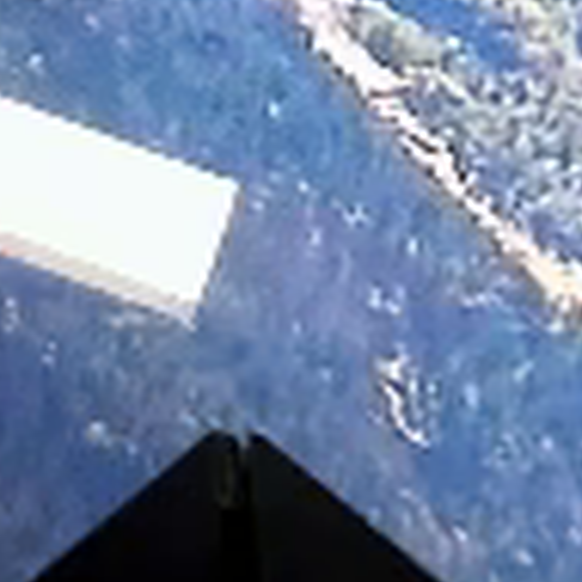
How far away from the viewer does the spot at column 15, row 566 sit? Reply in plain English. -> The camera is separated from the spot at column 15, row 566 by 32.5 centimeters.
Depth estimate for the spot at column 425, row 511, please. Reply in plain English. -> The z-distance from the camera to the spot at column 425, row 511 is 32.8 centimeters.
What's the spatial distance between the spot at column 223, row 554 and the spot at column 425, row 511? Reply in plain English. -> From the spot at column 223, row 554 to the spot at column 425, row 511 it is 16.4 centimeters.
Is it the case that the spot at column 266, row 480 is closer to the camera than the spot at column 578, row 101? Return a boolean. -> true
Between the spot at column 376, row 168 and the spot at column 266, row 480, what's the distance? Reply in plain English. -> In the real scene, the spot at column 376, row 168 and the spot at column 266, row 480 are separated by 15.2 centimeters, point to point.
